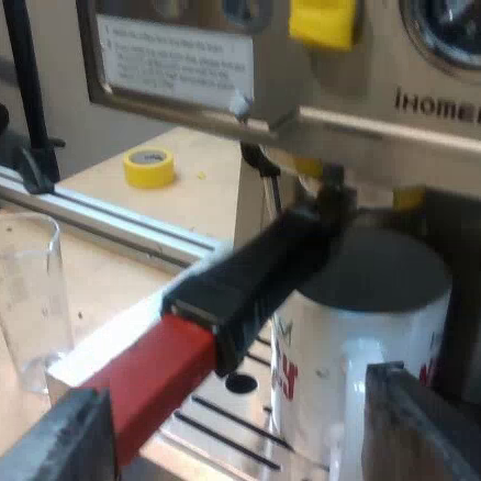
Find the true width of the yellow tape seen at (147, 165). 5 centimeters
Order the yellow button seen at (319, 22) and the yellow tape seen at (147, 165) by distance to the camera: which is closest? the yellow button
